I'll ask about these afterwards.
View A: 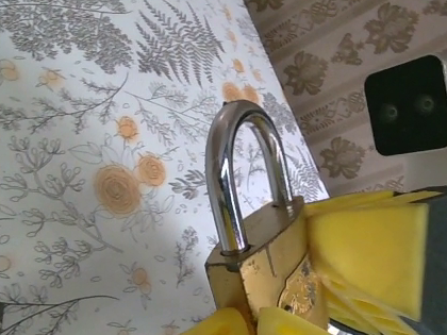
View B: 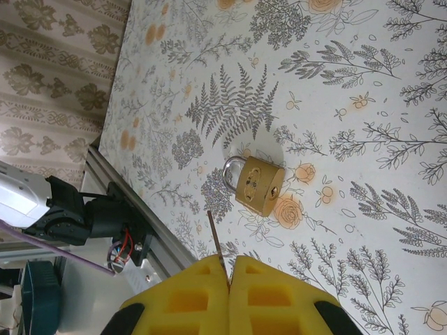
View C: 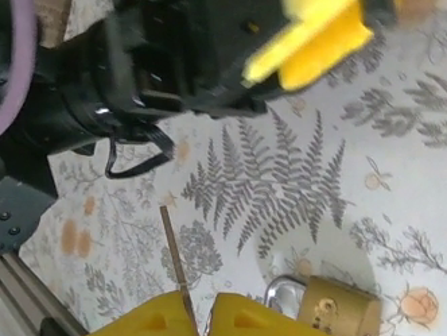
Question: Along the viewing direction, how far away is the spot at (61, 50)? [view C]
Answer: It's about 25.6 cm away.

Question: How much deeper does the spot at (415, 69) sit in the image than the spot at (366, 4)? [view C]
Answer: by 6.5 cm

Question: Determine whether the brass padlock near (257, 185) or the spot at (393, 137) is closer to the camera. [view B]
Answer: The closer one is the spot at (393, 137).

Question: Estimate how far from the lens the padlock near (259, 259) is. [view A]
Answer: Maybe 9.7 cm.

